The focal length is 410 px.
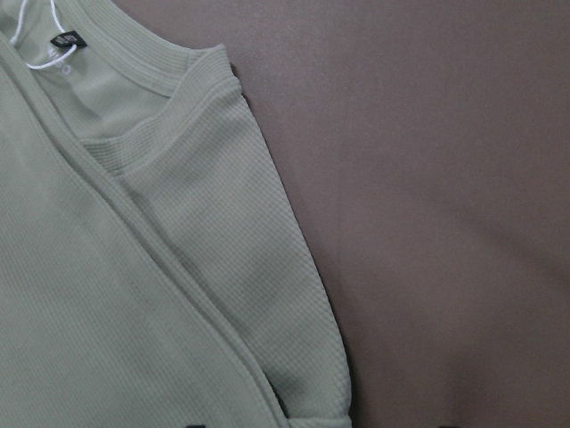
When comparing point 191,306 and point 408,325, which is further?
point 191,306

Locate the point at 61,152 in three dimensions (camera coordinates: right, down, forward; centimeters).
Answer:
(-11.7, -3.1, 21.5)

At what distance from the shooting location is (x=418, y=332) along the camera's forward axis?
0.156m

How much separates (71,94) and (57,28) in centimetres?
4.1

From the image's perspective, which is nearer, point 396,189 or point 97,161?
point 396,189

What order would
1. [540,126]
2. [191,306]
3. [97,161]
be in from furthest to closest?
[97,161], [191,306], [540,126]

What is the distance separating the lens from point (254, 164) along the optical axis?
18.4 cm

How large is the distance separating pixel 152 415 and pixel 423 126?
0.166m

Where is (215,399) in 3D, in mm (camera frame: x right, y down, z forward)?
(-29, 77, 169)

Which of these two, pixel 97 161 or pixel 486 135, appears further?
pixel 97 161

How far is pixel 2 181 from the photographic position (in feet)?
0.723

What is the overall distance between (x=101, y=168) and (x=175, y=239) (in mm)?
56

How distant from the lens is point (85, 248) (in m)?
0.200

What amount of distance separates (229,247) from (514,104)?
12.9cm

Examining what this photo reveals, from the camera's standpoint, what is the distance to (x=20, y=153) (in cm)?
22.0

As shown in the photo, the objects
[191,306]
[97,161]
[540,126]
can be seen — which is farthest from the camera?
[97,161]

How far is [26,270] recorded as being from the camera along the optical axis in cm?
20.7

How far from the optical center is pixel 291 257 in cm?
17.3

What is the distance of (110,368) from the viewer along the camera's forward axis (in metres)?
0.186

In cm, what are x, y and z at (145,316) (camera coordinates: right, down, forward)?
(-6.3, 4.7, 18.6)

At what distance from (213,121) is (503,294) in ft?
0.463

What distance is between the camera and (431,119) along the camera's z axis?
0.167 meters

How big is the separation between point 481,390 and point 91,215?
7.29 inches
